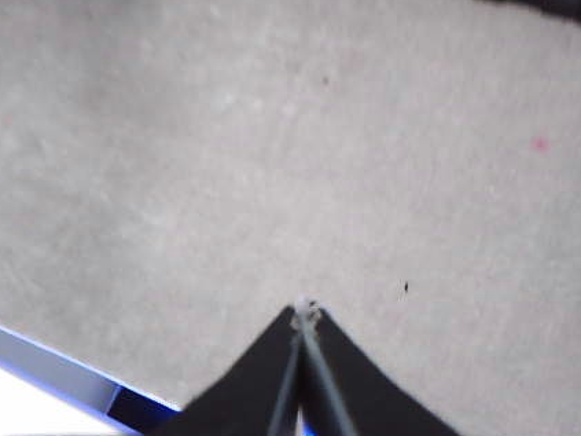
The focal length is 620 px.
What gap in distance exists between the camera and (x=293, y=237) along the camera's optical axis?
0.43 meters

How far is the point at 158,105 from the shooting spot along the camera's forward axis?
483mm

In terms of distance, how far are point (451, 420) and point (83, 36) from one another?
0.41 m

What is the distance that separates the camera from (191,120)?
47.4 centimetres

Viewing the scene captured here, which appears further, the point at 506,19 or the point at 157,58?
the point at 157,58

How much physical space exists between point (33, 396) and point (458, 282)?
308 millimetres

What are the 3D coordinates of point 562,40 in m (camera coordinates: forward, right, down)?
(0.428, 0.191, -0.125)

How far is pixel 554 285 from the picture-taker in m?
0.39

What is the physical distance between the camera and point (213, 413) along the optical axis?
0.09 meters

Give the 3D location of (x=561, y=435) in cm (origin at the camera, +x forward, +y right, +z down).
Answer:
(37.0, 16.1, 12.9)

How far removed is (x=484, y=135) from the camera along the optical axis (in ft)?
1.39

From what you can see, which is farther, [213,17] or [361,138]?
[213,17]

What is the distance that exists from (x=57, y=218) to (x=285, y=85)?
0.20 meters

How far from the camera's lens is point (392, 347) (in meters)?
0.40

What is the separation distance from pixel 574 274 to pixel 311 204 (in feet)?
0.58

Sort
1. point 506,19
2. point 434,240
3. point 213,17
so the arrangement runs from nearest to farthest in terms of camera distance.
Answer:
point 434,240, point 506,19, point 213,17

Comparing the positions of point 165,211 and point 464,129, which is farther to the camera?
point 165,211

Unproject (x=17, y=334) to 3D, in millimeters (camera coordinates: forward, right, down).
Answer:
(462, -199, 85)

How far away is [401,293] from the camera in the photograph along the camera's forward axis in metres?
0.41

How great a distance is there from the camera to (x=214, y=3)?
1.628 ft

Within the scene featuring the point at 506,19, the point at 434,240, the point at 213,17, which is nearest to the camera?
the point at 434,240
